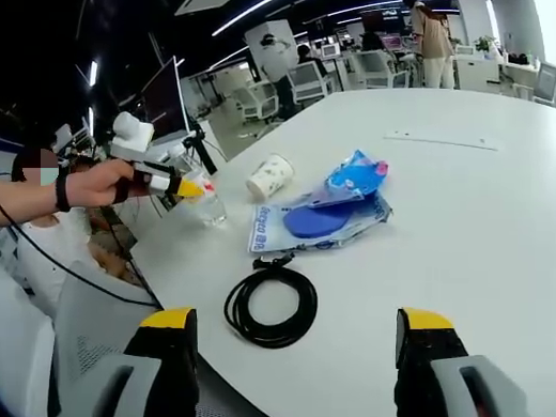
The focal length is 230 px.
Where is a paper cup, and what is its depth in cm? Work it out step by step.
Pixel: (268, 175)
Endpoints: (257, 167), (279, 189)
Size in the image = sqrt((279 - 257)**2 + (189 - 167)**2) = 31 px
Actual size ~ 6.0 cm
Depth = focal length * actual size / size in the image = 230 * 6.0 / 31 = 44.5 cm
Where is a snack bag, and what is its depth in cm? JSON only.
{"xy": [353, 178], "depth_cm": 35.4}
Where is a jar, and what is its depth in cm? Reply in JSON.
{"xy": [210, 209], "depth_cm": 39.8}
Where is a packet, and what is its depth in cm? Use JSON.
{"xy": [312, 222], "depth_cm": 33.2}
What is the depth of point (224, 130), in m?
4.303
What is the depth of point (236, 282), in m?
0.300
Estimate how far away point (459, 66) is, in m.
1.760
